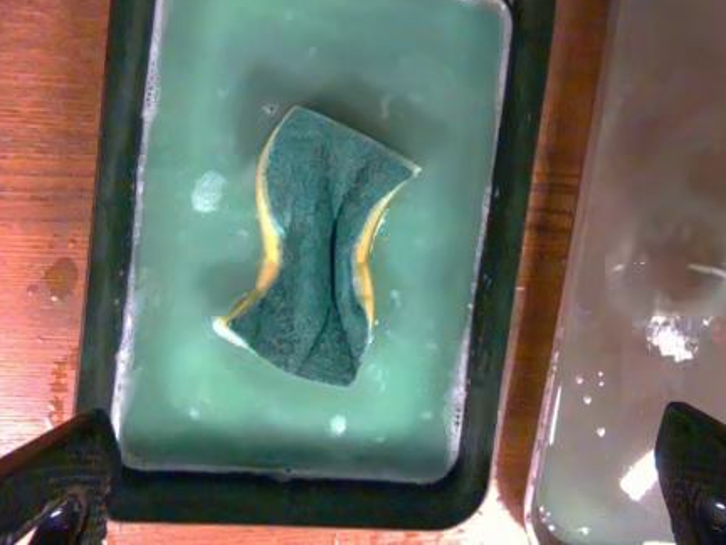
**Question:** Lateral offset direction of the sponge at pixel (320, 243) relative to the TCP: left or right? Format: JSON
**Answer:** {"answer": "left"}

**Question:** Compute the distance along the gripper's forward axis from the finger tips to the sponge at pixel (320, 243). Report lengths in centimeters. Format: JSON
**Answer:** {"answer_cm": 16.0}

